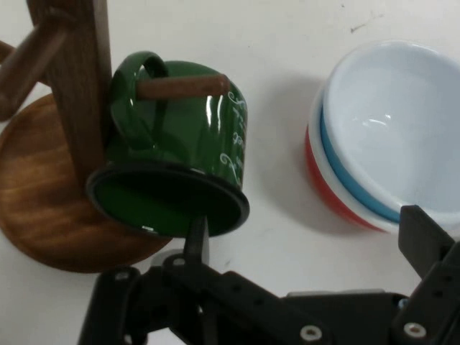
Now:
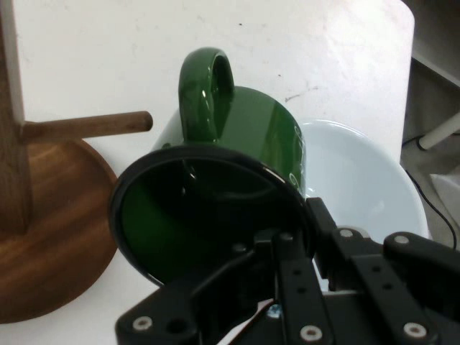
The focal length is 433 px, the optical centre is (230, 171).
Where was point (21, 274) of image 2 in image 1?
hidden
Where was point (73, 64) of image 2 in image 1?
[141, 15]
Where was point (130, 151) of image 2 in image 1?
hidden
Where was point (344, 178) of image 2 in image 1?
[424, 101]
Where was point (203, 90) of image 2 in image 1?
moved
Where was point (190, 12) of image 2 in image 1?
out of view
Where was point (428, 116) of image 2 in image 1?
out of view
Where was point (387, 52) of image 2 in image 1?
out of view
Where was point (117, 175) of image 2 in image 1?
hidden
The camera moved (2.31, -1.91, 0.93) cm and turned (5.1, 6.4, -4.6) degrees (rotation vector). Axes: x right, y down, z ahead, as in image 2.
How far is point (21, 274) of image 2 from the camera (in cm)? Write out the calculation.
In image 1: hidden, so can't triangulate
Estimated depth ≈ 28.9 cm
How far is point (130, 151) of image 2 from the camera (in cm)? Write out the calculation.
In image 1: hidden, so can't triangulate
Estimated depth ≈ 36.6 cm
